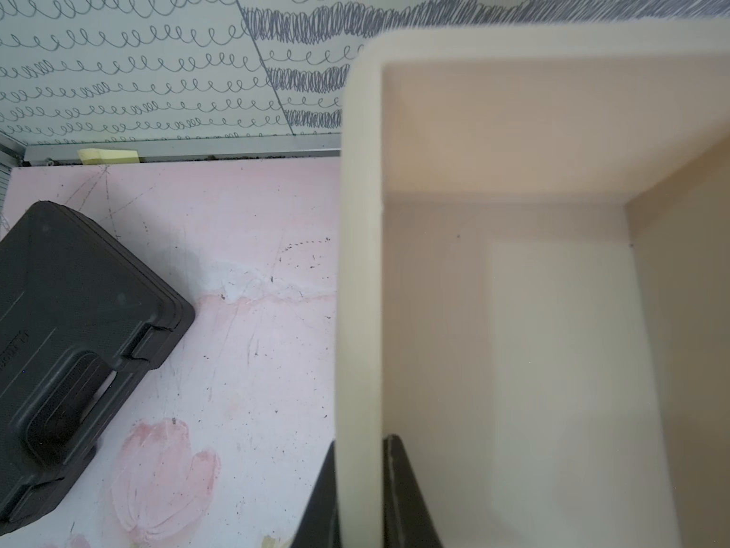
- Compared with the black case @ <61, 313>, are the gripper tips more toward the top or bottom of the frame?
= bottom
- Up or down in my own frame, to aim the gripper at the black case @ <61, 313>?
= down
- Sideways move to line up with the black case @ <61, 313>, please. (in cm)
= left 27.7
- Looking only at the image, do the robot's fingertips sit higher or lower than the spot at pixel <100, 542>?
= higher
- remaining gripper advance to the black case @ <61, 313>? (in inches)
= 7.3
